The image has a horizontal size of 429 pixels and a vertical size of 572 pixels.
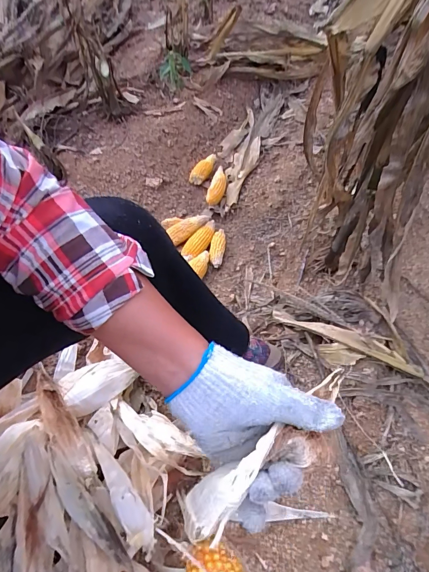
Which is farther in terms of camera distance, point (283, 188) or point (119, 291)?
point (283, 188)

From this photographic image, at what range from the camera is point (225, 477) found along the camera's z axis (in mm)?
258

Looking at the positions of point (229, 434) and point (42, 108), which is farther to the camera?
point (42, 108)

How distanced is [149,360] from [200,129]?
101.8 cm

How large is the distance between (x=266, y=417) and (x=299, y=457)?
38mm

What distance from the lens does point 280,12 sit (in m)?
1.46

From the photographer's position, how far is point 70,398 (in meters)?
0.62

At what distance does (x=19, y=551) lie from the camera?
471 millimetres

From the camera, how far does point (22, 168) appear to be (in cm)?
27.4

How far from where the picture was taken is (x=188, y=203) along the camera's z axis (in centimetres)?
101.7

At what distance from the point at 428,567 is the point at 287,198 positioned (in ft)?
2.75

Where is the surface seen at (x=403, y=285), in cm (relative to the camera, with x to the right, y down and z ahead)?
(46.4, -0.2, 84.2)

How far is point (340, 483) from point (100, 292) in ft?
1.94

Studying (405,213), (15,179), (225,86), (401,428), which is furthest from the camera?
(225,86)

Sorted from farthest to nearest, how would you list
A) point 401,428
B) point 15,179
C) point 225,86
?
point 225,86
point 401,428
point 15,179

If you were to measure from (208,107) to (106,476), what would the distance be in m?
1.08

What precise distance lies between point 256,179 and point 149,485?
2.785 feet

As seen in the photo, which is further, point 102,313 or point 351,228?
point 351,228

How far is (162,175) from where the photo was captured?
1.01 meters

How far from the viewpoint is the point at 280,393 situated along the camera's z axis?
0.27 meters

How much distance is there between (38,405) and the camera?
621 mm

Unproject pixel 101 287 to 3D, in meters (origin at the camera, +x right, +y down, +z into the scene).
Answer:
(-0.091, 0.001, 0.277)

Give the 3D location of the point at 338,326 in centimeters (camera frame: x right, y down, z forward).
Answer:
(26.0, 8.5, 72.2)
